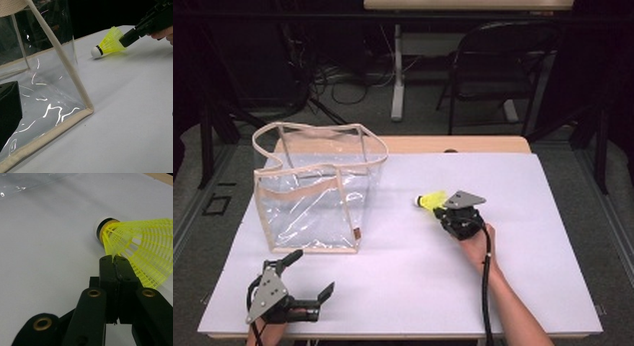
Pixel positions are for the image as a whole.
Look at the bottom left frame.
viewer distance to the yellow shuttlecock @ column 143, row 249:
13.0 cm
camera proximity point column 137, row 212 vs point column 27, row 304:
point column 27, row 304
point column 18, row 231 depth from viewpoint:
17.3 cm
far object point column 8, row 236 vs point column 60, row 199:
point column 60, row 199
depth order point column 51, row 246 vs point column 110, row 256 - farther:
point column 51, row 246
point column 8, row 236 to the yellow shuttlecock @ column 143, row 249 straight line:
13.5 cm
